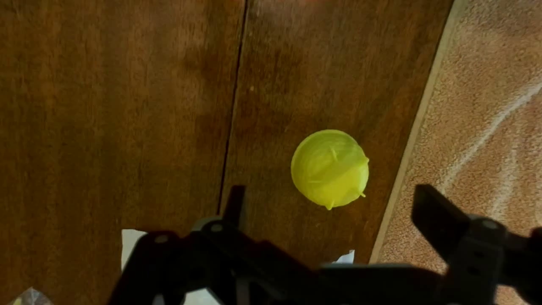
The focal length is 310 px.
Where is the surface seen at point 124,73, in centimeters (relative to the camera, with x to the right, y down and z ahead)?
(-10.4, -5.7, 21.8)

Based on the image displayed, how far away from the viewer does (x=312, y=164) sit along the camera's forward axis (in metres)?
0.22

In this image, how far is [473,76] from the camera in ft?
0.77

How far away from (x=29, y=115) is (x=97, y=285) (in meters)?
0.14

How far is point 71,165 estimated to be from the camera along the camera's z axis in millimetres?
230

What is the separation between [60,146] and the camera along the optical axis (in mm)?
226

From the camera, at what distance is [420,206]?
5.92 inches

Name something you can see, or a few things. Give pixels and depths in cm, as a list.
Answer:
- dark brown wooden table (127, 106): 22.4 cm
- orange-tan cloth towel (478, 106): 24.2 cm

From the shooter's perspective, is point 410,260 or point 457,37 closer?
point 457,37

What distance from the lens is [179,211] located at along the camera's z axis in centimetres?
25.0

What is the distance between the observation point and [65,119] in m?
0.22

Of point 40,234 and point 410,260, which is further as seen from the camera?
point 410,260

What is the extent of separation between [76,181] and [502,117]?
0.33 m

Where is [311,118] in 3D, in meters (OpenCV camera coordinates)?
(0.030, -0.028, 0.241)

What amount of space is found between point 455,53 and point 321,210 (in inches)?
6.21

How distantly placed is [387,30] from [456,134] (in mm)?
99

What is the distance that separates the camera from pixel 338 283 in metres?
0.08

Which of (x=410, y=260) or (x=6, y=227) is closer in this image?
(x=6, y=227)
